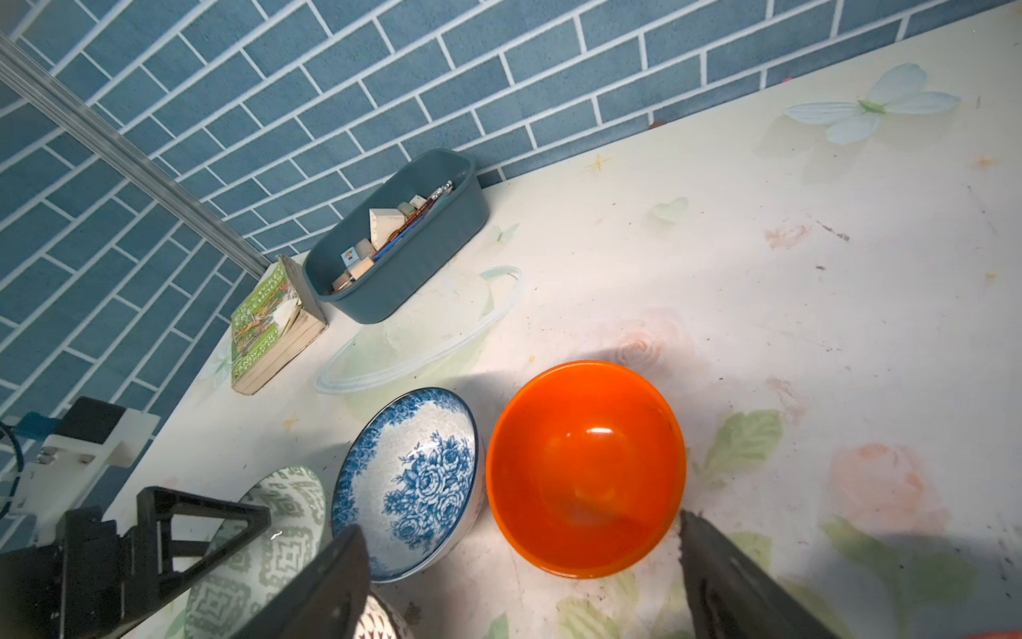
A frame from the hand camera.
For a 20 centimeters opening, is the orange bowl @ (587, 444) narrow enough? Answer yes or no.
Yes
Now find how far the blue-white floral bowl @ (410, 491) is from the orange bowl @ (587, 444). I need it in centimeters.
Approximately 14.5 centimeters
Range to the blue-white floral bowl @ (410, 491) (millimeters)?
Approximately 284 millimeters
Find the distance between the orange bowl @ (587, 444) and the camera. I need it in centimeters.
Approximately 24.4 centimeters
